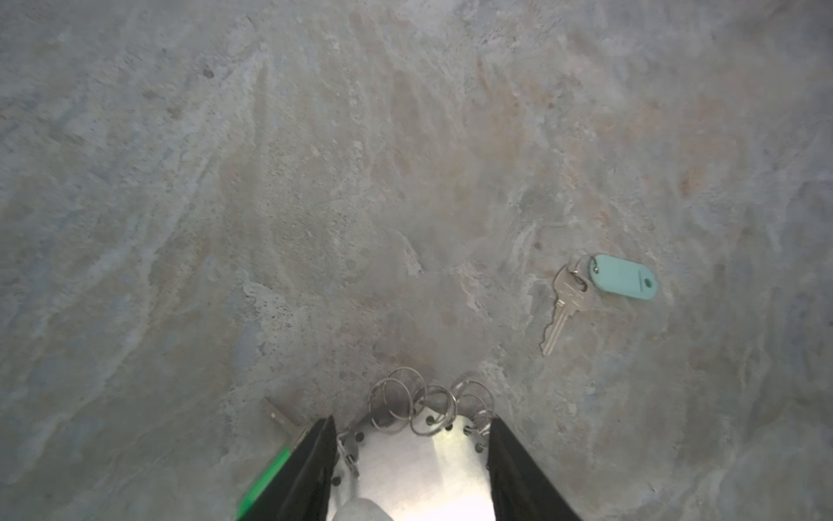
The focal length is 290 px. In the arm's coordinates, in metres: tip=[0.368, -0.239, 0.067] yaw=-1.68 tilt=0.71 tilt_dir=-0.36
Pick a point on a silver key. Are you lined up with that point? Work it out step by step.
Silver key: pixel (568, 285)
Spot straight below the gripper: (389, 397)
Gap right in the image ≈ 0.107 m
Gap up in the image ≈ 0.055 m
Image right, in the arm's axes = (cos(yaw), sin(yaw)) = (cos(-1.68), sin(-1.68)) = (-0.109, -0.994)
Image up, in the arm's axes = (-sin(yaw), cos(yaw)) = (0.994, -0.109)
Move = gap right * image right + gap up * image up = 0.107 * (-0.109, -0.994) + 0.055 * (0.994, -0.109) = (0.043, -0.112) m
Goal = tip + move = (0.368, -0.239) + (0.043, -0.112) = (0.411, -0.351) m
Length of the move = sqrt(0.043^2 + (-0.112)^2) = 0.120 m
Lined up (within 0.02 m)? 0.120 >= 0.02, so no
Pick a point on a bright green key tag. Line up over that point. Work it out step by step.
Bright green key tag: pixel (617, 275)
Spot straight below the gripper: (389, 397)
Gap right in the image ≈ 0.141 m
Gap up in the image ≈ 0.062 m
Image right, in the arm's axes = (cos(yaw), sin(yaw)) = (cos(-1.68), sin(-1.68)) = (-0.109, -0.994)
Image up, in the arm's axes = (-sin(yaw), cos(yaw)) = (0.994, -0.109)
Move = gap right * image right + gap up * image up = 0.141 * (-0.109, -0.994) + 0.062 * (0.994, -0.109) = (0.046, -0.147) m
Goal = tip + move = (0.368, -0.239) + (0.046, -0.147) = (0.414, -0.386) m
Length of the move = sqrt(0.046^2 + (-0.147)^2) = 0.154 m
Lined up before the move (within 0.02 m)? 0.154 >= 0.02, so no
